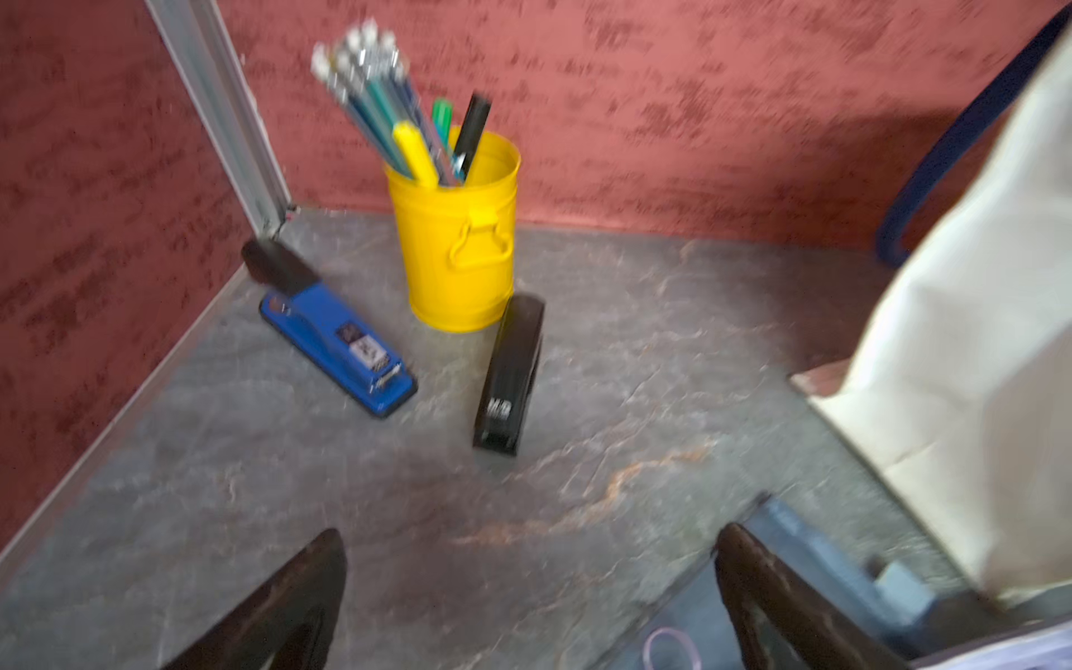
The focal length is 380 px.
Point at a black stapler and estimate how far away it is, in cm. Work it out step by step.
Location: (510, 372)
Edges: (492, 451), (531, 294)
Apparent span = sqrt((531 - 492)^2 + (451 - 294)^2) = 162 px
Real span ≈ 10.4 cm
Distance = focal length * real span / apparent span = 380 * 10.4 / 162 = 24.4 cm
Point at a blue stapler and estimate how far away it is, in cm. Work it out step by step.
Location: (339, 348)
Edges: (243, 248), (400, 406)
Apparent span = sqrt((400 - 243)^2 + (406 - 248)^2) = 223 px
Real span ≈ 15.1 cm
Distance = focal length * real span / apparent span = 380 * 15.1 / 223 = 25.7 cm
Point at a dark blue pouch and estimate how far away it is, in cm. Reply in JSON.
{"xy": [823, 556], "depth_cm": 21.5}
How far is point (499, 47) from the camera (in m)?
0.335
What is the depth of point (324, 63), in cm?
18.6
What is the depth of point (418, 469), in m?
0.233
